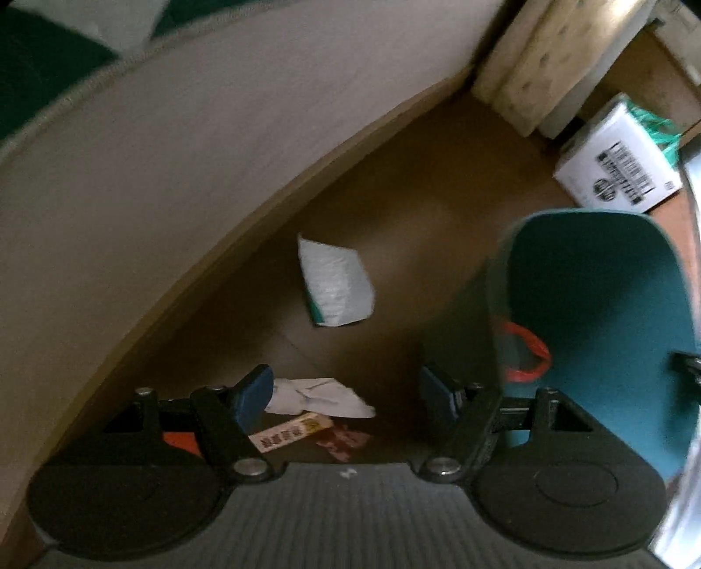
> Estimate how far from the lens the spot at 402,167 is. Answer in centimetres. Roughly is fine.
51 centimetres.
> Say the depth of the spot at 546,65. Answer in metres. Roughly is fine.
0.45 metres.
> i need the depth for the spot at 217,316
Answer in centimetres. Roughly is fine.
40 centimetres.
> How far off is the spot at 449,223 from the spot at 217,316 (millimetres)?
376 millimetres.
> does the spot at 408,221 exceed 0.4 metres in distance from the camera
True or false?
True.
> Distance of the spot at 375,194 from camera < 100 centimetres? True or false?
True.
